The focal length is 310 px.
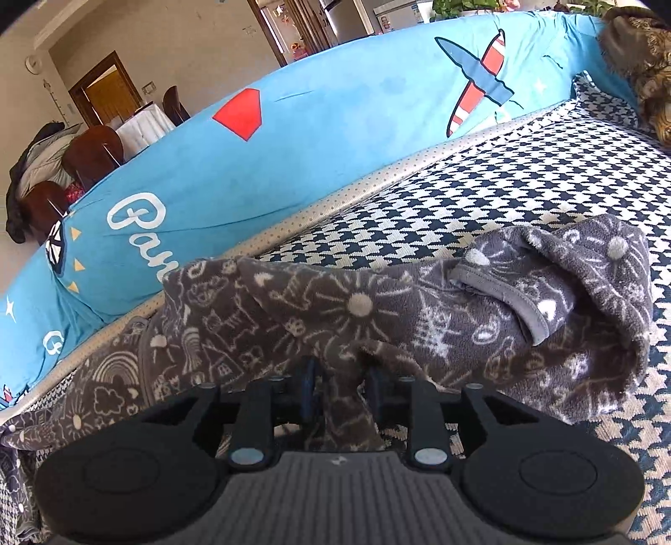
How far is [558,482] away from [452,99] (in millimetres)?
413

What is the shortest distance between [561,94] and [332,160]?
15.61 inches

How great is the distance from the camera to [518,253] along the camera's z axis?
17.8 centimetres

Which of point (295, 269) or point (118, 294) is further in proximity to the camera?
point (118, 294)

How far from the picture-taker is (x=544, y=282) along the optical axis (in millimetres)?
156

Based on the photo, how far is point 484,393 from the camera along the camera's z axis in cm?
8.1

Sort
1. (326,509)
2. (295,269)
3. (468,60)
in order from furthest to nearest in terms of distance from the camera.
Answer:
(468,60), (295,269), (326,509)

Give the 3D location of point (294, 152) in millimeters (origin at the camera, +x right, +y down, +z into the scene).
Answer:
(-50, -158, 330)

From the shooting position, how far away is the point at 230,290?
198 mm

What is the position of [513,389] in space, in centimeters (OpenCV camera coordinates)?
(9.3, 5.2, 14.0)

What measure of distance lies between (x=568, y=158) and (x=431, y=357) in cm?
28.5

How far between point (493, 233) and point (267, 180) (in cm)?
25.2

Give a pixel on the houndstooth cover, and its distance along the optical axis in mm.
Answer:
(524, 180), 255 mm

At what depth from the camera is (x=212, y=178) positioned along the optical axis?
1.066 ft

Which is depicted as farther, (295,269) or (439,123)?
(439,123)

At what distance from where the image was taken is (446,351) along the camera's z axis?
0.553 feet

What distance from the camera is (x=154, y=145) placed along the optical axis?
310 mm

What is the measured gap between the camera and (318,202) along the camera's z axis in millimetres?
345
